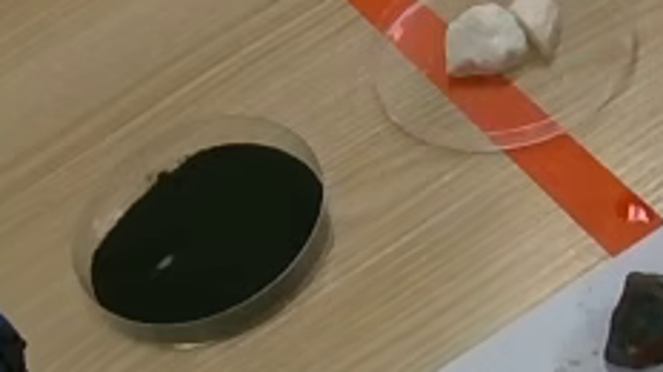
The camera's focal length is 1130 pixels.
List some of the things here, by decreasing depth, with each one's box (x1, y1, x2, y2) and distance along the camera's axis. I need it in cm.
- white rock: [446, 3, 529, 77]; 38.5 cm
- petri dish: [71, 117, 329, 346]; 38.2 cm
- black powder: [91, 143, 323, 326]; 38.1 cm

